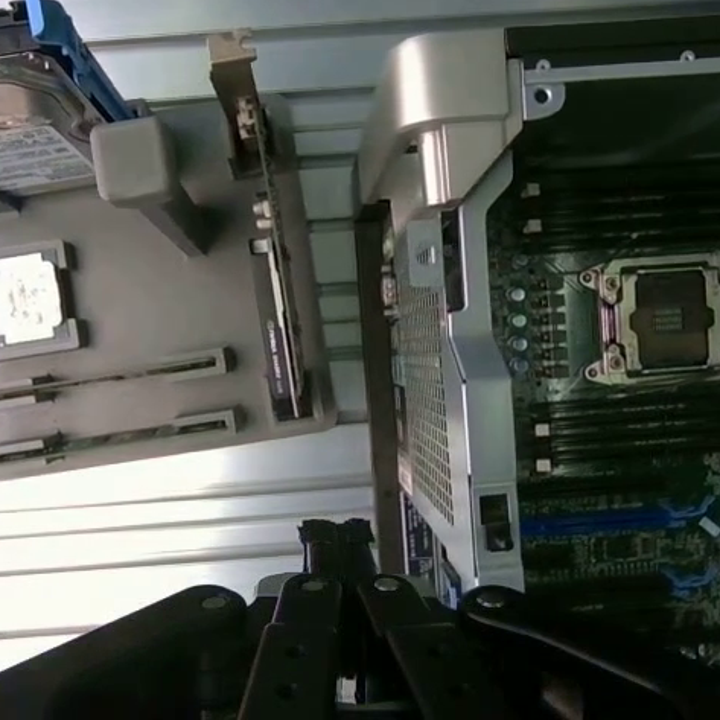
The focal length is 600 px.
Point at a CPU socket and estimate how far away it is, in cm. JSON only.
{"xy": [669, 308], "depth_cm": 35.2}
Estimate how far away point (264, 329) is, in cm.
29.2
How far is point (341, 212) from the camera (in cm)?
36.8
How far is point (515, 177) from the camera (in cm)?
34.4
